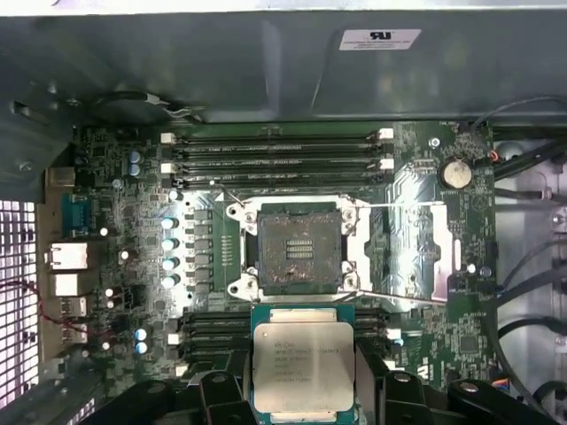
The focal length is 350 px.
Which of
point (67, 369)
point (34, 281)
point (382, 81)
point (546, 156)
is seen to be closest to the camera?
point (382, 81)

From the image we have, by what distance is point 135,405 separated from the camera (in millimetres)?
95

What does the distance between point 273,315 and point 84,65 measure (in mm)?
136

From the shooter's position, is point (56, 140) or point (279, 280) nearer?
point (56, 140)

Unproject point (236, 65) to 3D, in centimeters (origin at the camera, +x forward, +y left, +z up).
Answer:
(15.9, 2.1, 7.0)

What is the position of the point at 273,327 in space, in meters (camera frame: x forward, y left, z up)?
(0.149, 0.004, -0.046)

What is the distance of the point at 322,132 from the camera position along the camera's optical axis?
251 mm

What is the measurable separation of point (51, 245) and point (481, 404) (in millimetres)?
241

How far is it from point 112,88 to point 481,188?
0.25 m

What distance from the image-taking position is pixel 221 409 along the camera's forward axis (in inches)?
3.61

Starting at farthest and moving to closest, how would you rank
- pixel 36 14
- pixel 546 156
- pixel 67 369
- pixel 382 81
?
pixel 546 156, pixel 67 369, pixel 382 81, pixel 36 14

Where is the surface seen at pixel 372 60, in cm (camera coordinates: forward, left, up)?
(16.2, -4.2, 7.3)

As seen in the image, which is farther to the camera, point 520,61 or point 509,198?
point 509,198

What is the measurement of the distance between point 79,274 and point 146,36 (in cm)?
16.7

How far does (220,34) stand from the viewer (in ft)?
0.40

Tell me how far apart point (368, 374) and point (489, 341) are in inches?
7.09

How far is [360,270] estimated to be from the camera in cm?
24.6

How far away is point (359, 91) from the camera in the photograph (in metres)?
0.20

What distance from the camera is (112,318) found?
0.25 meters

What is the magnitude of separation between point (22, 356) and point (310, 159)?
215mm

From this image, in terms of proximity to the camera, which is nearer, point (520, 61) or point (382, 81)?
point (520, 61)

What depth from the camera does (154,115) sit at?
235mm

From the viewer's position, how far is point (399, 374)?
11.4 centimetres
